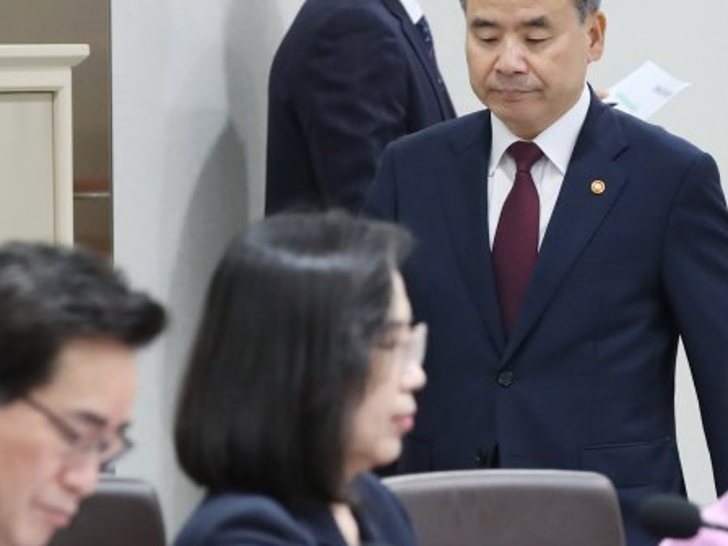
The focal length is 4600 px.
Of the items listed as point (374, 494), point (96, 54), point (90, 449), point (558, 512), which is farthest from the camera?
point (96, 54)

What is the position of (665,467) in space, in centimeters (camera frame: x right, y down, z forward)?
(46, 30, 699)

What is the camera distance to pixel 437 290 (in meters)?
7.07

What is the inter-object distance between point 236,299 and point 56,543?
104 cm

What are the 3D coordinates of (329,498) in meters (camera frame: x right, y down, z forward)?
(-0.03, 0.22, 4.56)

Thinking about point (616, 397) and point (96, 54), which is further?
point (96, 54)

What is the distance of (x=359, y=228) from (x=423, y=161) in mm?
2528

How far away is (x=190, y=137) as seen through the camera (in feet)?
30.5

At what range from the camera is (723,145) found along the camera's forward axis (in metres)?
12.2

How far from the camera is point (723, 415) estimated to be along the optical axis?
22.5 feet

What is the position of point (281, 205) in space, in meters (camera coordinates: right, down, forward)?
(-0.16, -0.13, 8.84)

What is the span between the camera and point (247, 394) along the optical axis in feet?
14.6

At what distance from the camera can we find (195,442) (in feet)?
14.8

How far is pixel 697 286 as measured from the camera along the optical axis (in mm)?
6883

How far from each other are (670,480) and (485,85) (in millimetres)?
676

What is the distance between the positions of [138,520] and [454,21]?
5610 mm

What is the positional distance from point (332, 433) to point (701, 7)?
7704 mm

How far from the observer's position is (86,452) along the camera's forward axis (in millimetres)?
4009

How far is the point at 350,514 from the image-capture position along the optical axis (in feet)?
15.8

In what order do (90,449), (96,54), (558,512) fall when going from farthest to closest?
(96,54)
(558,512)
(90,449)

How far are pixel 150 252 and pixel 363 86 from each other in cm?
70

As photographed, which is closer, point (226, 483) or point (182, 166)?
point (226, 483)

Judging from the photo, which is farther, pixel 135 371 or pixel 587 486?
pixel 587 486
